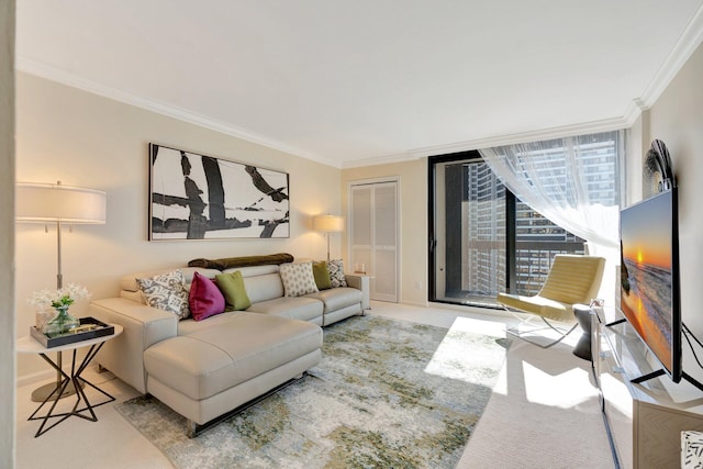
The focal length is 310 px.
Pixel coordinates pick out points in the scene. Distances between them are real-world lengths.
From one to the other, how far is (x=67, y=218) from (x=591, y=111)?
15.8 feet

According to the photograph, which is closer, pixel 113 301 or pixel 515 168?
pixel 113 301

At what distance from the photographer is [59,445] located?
1778 millimetres

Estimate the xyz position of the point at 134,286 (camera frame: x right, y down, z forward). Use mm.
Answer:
(-1873, 446, 2719)

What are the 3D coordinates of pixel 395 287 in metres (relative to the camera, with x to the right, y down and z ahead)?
(0.74, 0.88, 5.25)

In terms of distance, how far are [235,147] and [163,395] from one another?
2.88 meters

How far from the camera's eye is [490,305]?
4551mm

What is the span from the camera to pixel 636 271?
1923mm

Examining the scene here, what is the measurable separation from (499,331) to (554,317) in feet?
2.40

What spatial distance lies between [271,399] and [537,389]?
2000mm

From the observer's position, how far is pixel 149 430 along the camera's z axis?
1909 millimetres

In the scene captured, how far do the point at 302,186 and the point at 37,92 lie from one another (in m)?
3.04

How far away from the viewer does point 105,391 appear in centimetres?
235

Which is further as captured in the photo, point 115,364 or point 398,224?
point 398,224

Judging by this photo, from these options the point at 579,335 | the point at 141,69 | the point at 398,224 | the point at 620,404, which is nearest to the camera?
the point at 620,404

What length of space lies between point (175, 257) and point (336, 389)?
221 centimetres

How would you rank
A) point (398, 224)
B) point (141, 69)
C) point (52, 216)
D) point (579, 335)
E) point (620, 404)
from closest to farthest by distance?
point (620, 404), point (52, 216), point (141, 69), point (579, 335), point (398, 224)

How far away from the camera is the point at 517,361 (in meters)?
2.89

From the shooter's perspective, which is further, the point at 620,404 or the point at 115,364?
the point at 115,364

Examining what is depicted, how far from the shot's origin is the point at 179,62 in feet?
7.82

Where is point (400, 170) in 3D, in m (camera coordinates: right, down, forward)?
(0.81, -1.05, 5.20)

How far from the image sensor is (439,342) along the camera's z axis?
11.1 feet

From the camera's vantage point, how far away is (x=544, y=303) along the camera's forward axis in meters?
3.29
